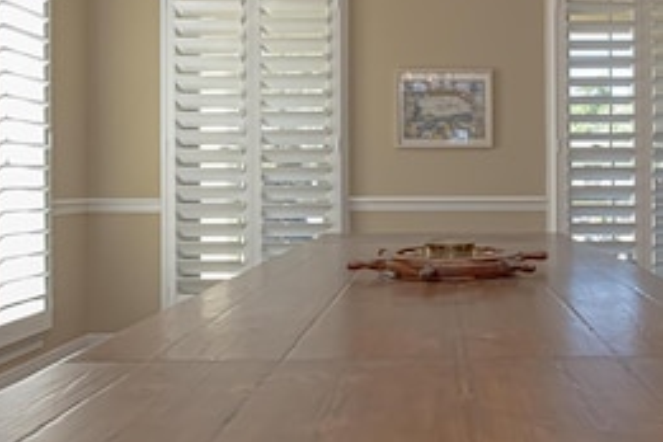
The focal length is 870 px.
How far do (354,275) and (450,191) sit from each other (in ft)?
9.39

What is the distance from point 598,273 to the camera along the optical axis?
6.60ft

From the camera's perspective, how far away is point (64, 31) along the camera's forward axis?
4754mm

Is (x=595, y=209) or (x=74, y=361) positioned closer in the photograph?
(x=74, y=361)

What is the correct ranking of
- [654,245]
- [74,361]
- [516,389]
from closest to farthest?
[516,389] < [74,361] < [654,245]

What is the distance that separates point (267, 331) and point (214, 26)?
147 inches

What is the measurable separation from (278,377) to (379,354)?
165mm

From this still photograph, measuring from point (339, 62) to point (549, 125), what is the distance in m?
1.22

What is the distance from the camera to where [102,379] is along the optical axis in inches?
43.7

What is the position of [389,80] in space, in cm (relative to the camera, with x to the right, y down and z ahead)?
(34, -79, 483)

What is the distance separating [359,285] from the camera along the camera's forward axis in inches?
74.0

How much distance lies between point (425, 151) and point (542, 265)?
106 inches

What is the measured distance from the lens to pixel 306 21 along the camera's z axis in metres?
4.80

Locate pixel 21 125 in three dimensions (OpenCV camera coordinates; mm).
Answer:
(-1423, -451, 4227)

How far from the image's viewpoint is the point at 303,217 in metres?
4.86

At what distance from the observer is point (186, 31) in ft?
16.1

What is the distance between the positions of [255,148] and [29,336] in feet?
4.82

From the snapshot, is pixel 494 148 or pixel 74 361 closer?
pixel 74 361

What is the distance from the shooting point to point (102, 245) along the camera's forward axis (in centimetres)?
511

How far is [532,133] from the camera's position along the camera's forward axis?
4.75 meters

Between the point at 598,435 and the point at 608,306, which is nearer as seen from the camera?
the point at 598,435

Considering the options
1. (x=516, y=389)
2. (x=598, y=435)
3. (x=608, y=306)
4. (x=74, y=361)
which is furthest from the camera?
(x=608, y=306)

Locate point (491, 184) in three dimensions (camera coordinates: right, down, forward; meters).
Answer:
(0.91, -0.21, 4.81)
